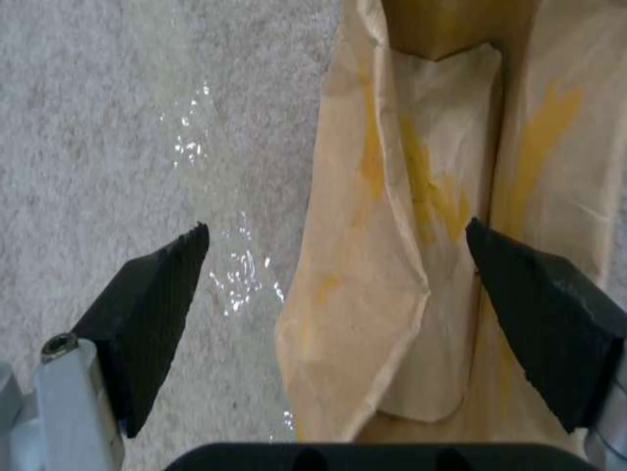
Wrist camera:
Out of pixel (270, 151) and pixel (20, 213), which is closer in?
For pixel (270, 151) versus pixel (20, 213), closer to the camera is pixel (270, 151).

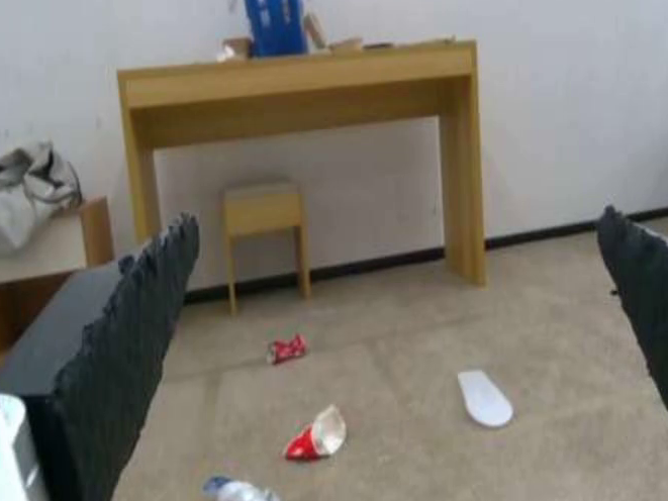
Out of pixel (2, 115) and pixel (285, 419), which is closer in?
For pixel (2, 115) versus pixel (285, 419), closer to the camera is pixel (285, 419).

